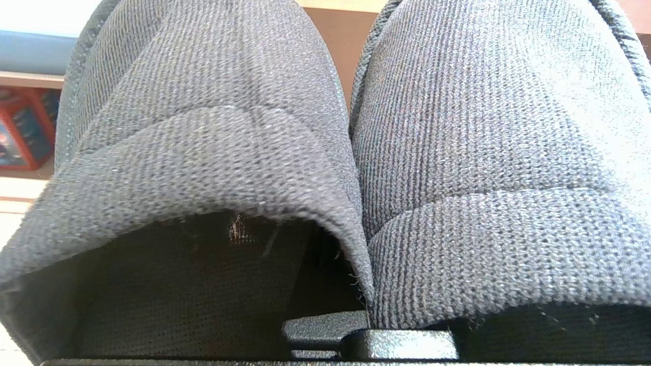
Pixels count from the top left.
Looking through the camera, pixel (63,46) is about 25.5 inches away.
